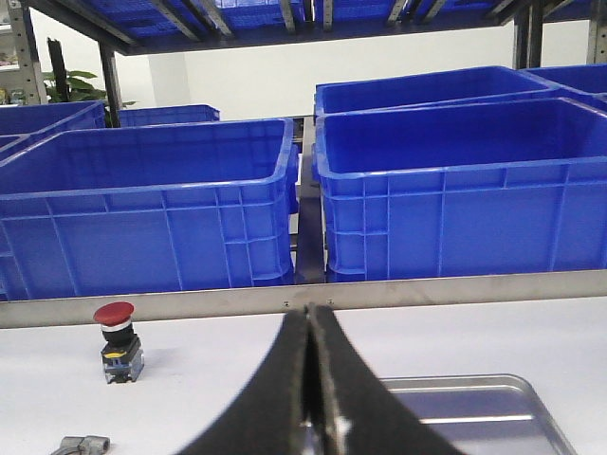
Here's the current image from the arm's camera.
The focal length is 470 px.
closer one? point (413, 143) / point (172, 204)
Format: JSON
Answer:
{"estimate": "point (172, 204)"}
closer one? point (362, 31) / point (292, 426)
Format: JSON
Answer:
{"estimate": "point (292, 426)"}
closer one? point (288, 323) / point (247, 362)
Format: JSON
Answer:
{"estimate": "point (288, 323)"}
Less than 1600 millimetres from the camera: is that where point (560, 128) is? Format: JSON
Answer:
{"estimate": true}
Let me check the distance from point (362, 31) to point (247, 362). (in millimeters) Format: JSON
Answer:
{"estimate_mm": 2142}
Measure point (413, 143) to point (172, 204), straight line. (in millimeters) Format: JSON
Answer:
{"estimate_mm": 459}
